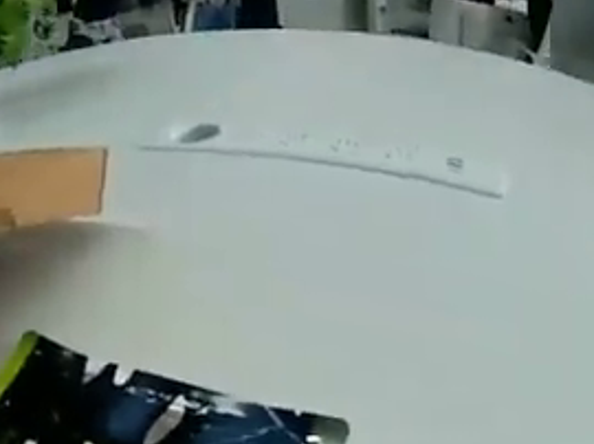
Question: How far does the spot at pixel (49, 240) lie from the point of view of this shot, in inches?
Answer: In this image, the depth of the spot at pixel (49, 240) is roughly 10.7 in.

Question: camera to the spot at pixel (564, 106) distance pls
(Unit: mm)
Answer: In this image, the depth of the spot at pixel (564, 106) is roughly 532 mm.

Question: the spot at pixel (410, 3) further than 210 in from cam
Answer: no

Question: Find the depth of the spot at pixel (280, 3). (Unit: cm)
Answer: Seen from the camera, the spot at pixel (280, 3) lies at a depth of 292.9 cm.

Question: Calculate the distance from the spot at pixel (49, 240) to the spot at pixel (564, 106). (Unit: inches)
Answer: The vector from the spot at pixel (49, 240) to the spot at pixel (564, 106) has a length of 23.4 in.

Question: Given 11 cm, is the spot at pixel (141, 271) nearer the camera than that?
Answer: no

